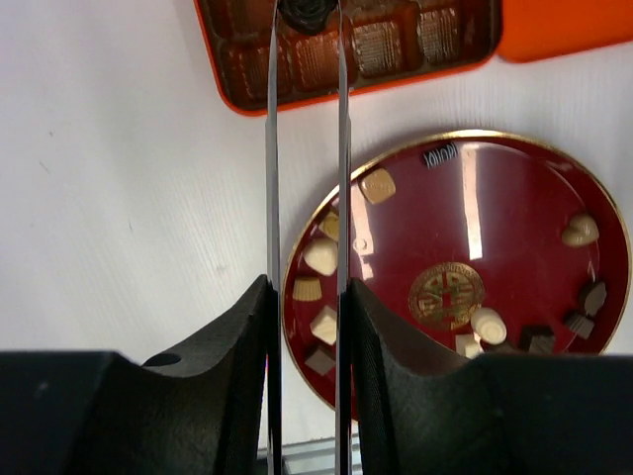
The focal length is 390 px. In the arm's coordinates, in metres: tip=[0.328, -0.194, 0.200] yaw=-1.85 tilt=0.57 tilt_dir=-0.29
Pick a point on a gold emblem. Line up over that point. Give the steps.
Gold emblem: pixel (447, 292)
Going straight down, the gripper lands at: (308, 194)
Offset right in the image: about 0.127 m
Offset up in the image: about -0.091 m
Image right, in the arm's axes = (cos(yaw), sin(yaw)) = (cos(-1.85), sin(-1.85)) = (-0.276, -0.961)
Image up, in the arm's axes = (-sin(yaw), cos(yaw)) = (0.961, -0.276)
Move = offset right * image right + offset up * image up = 0.127 * (-0.276, -0.961) + (-0.091) * (0.961, -0.276) = (-0.123, -0.097) m
New position = tip + move = (0.328, -0.194) + (-0.123, -0.097) = (0.205, -0.291) m
Distance to move = sqrt((-0.123)^2 + (-0.097)^2) = 0.157 m
Lined up before moving (within 0.02 m)? 0.157 >= 0.02, so no
